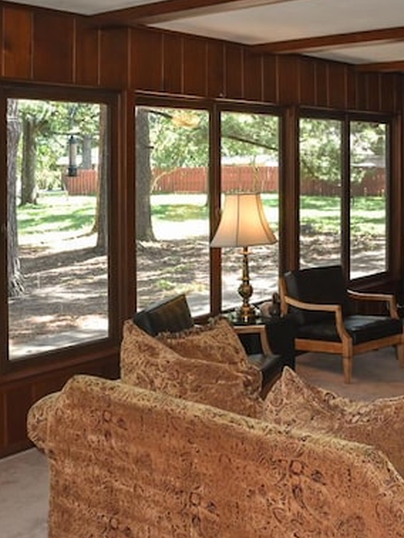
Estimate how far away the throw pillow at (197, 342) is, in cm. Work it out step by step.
Opposite edges: (157, 338), (247, 354)
Real span ≈ 39.0 cm
Span in the image = sqrt((247 - 157)^2 + (354 - 338)^2) = 91 px
Focal length ≈ 820 px
Depth = focal length * real span / span in the image = 820 * 39.0 / 91 = 351.4 cm
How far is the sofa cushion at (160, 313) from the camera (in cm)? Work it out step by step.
Opposite edges: (136, 325), (189, 308)
Real span ≈ 28.6 cm
Span in the image = sqrt((189 - 136)^2 + (325 - 308)^2) = 56 px
Depth = focal length * real span / span in the image = 820 * 28.6 / 56 = 418.8 cm
